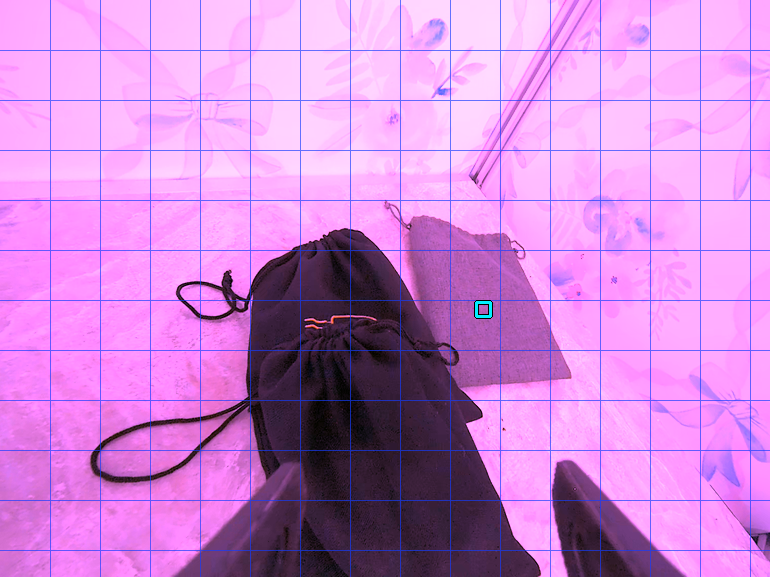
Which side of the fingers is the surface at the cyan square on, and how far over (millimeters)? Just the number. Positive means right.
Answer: +70
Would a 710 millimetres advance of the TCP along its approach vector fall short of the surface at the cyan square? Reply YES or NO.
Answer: NO.
